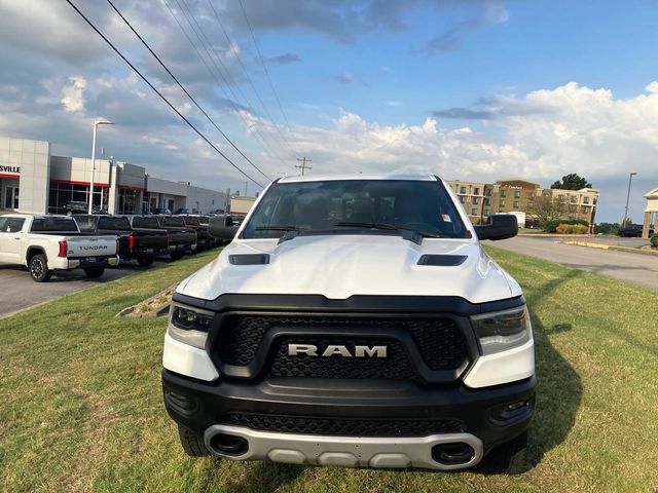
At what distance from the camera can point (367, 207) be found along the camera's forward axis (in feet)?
13.1

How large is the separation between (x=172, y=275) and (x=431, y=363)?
1145 centimetres

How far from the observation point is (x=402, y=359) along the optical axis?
7.70 ft

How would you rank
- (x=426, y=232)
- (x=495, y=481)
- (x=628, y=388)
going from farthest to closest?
1. (x=628, y=388)
2. (x=426, y=232)
3. (x=495, y=481)

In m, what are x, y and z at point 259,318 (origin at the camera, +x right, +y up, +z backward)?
(-0.33, -0.35, -2.42)

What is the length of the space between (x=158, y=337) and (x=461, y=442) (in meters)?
4.45

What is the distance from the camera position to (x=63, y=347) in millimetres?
5711

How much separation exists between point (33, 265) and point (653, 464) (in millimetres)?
13993

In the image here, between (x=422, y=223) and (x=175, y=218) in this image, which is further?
(x=175, y=218)

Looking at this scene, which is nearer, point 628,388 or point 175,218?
point 628,388

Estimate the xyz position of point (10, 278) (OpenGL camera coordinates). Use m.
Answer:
(-8.51, -0.87, -13.46)

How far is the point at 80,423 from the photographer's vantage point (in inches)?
145

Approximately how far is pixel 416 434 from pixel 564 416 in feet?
6.88

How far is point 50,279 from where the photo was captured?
534 inches

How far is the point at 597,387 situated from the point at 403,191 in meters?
2.50

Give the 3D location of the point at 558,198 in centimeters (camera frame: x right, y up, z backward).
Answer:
(3589, 747, -7862)

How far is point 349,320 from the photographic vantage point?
235 centimetres

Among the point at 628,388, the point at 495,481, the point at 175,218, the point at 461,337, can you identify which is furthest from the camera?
the point at 175,218

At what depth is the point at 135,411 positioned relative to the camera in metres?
3.86

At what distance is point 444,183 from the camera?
432 centimetres

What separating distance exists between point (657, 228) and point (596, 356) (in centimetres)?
5404

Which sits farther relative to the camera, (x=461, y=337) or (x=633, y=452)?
(x=633, y=452)

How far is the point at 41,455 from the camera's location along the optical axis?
3244 millimetres
